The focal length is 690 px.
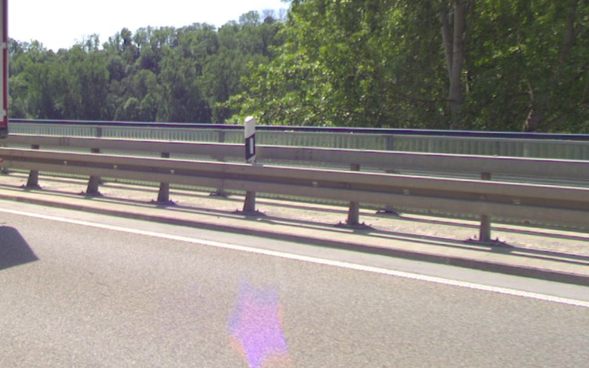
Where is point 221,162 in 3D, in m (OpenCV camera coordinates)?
(-0.86, -0.23, 8.26)

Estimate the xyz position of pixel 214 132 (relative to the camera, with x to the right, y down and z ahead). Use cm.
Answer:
(-112, -69, 976)

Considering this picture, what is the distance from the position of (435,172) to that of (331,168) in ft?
4.70

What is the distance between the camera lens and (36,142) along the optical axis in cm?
669

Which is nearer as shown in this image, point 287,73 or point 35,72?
point 35,72

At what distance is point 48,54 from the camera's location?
6.64 metres

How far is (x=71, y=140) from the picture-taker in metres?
7.08

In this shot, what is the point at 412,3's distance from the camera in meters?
21.1

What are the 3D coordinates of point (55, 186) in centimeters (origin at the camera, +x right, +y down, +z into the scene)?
(-368, 8, 1034)

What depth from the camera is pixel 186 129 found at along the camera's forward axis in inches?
396

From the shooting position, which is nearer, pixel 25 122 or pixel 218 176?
pixel 25 122

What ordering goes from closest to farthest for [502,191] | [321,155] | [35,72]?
[35,72] < [502,191] < [321,155]

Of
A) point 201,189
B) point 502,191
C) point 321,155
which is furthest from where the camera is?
point 201,189

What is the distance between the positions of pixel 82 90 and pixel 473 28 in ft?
56.9

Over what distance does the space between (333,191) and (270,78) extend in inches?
664

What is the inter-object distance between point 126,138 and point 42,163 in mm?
2405

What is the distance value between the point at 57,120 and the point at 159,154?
357cm

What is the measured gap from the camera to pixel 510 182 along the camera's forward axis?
6.81 m

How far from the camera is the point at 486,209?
7.20 m

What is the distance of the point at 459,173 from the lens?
831 cm

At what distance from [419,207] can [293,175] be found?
1533mm

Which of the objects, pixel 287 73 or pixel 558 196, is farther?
pixel 287 73

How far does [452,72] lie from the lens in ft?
73.9
